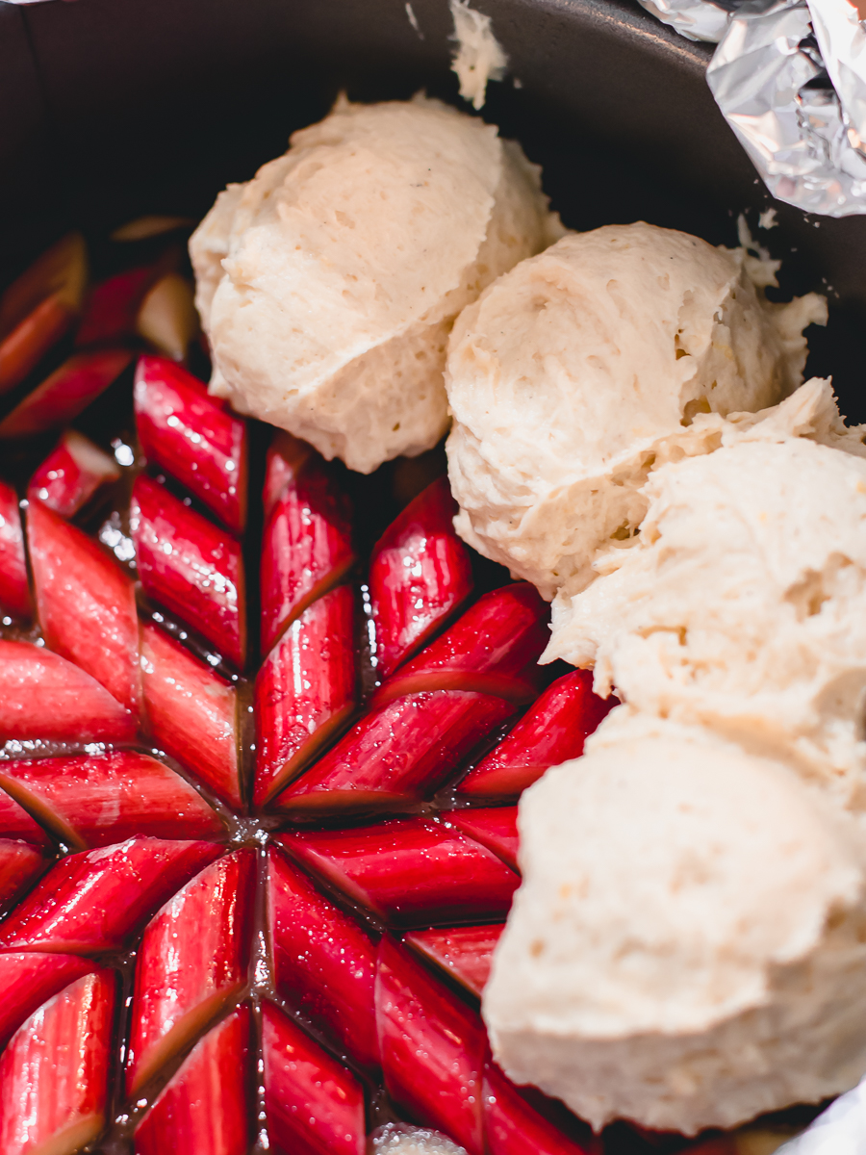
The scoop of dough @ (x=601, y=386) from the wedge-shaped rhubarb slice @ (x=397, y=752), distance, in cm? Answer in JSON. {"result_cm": 6.4}
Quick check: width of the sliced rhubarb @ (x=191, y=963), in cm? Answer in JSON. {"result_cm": 1.6}
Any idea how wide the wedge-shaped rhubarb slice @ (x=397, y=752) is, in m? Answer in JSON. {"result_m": 0.015}
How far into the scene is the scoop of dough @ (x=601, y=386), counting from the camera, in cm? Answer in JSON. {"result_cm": 20.9}
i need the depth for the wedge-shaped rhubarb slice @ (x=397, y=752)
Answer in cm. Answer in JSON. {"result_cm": 21.4}
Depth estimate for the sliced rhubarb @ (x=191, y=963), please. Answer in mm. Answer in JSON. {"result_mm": 202}
